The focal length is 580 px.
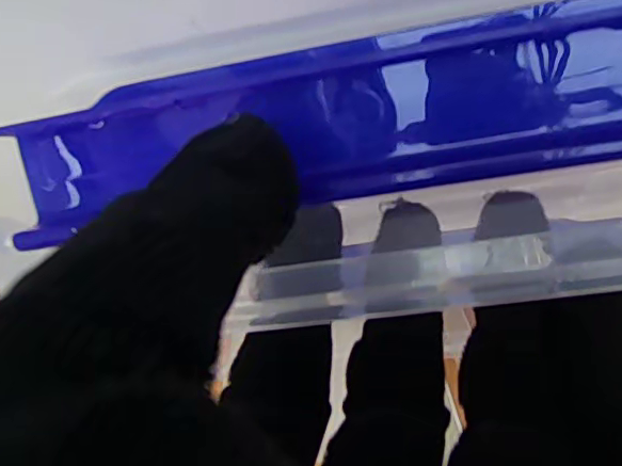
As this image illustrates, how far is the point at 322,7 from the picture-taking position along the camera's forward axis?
13.3 cm

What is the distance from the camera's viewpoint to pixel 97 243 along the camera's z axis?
7.4 centimetres

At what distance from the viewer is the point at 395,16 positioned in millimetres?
135

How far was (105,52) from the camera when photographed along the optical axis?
147 mm

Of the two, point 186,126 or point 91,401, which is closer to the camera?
point 91,401

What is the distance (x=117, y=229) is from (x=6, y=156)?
0.148 m

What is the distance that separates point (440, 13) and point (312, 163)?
4.8 cm

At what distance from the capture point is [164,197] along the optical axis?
0.265 feet

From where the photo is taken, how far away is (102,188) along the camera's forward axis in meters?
0.140

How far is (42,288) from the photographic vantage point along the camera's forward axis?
70 millimetres

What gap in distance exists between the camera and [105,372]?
0.210 ft

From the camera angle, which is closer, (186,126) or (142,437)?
(142,437)

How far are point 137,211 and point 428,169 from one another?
61 millimetres

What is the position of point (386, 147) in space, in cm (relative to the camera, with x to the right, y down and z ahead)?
(1.6, -1.8, 12.0)

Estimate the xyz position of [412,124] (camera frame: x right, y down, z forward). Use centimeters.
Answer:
(2.1, -2.2, 11.6)

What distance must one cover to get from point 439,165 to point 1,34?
0.348 ft

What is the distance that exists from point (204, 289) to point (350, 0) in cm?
8.4

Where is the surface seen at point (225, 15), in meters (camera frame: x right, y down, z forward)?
(-0.019, -0.050, 0.135)

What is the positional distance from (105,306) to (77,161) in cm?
8.2

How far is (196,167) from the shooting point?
8.6 cm
